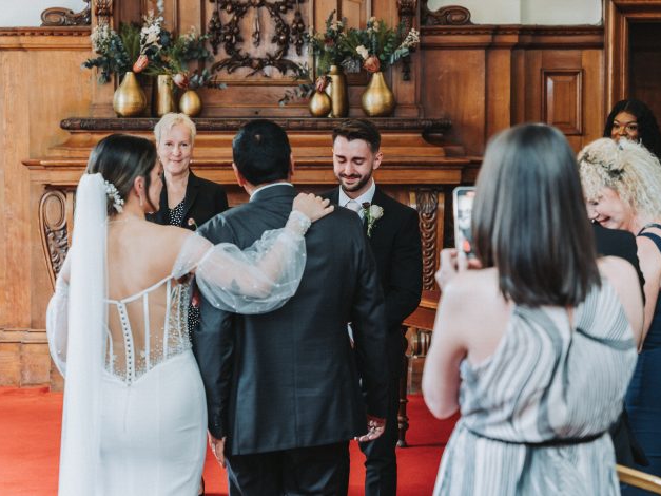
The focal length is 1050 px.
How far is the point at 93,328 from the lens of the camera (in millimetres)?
2875

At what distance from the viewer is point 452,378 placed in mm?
1979

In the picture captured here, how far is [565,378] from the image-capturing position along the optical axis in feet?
6.28

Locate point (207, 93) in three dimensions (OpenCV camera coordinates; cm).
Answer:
(-83, -104, 704)

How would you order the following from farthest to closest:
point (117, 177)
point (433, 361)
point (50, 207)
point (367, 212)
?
point (50, 207)
point (367, 212)
point (117, 177)
point (433, 361)

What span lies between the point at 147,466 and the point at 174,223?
5.22 ft

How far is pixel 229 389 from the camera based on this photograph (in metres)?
3.00

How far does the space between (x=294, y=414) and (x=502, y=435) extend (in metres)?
1.10

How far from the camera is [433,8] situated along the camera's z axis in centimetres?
704

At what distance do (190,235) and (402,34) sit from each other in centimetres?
424

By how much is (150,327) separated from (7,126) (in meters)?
4.47

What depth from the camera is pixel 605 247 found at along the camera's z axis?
8.97 feet

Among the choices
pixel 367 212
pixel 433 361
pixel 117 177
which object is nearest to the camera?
pixel 433 361

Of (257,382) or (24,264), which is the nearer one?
(257,382)

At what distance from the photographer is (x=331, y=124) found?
6.58 metres

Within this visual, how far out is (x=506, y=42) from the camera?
6903 mm

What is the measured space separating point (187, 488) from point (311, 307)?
2.07 feet

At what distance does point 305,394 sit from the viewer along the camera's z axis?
2957 millimetres

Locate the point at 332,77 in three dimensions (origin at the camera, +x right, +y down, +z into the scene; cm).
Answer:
(1, -111, 684)

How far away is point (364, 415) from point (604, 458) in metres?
1.16

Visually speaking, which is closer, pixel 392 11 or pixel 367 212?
pixel 367 212

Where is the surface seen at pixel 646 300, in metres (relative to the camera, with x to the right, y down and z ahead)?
(0.90, 0.15, 2.97)

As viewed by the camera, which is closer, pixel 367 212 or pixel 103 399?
pixel 103 399
